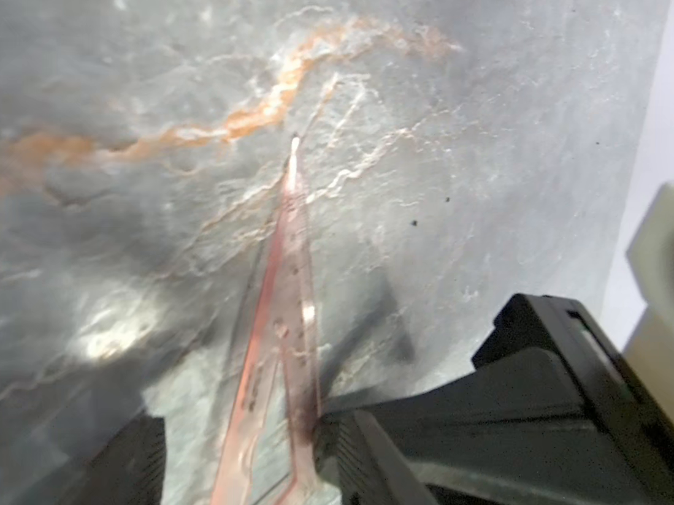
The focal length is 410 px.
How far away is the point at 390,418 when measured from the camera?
0.422 ft

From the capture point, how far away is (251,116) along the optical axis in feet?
0.317

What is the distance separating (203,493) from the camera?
0.114 metres

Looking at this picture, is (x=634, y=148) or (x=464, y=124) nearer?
(x=464, y=124)

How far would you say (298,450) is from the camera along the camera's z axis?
0.145 metres

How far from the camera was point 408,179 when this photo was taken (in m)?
0.163

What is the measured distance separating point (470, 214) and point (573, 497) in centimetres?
12.0

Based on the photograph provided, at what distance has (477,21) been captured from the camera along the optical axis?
179 millimetres

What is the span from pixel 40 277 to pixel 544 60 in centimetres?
26.9

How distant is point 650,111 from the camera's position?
1.866 ft

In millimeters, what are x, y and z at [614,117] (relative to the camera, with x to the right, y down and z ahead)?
(240, -118, 428)

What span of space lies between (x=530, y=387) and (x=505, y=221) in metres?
0.132

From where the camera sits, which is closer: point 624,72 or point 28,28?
point 28,28

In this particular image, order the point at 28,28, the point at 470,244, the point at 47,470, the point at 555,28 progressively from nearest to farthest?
the point at 28,28
the point at 47,470
the point at 470,244
the point at 555,28

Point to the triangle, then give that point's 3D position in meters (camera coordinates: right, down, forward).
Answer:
(275, 350), at (-0.019, 0.026, 0.124)

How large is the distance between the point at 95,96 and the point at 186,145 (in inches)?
0.85

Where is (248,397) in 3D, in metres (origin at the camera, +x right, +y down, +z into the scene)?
(-0.026, 0.038, 0.119)

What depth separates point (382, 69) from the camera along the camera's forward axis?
0.440 feet
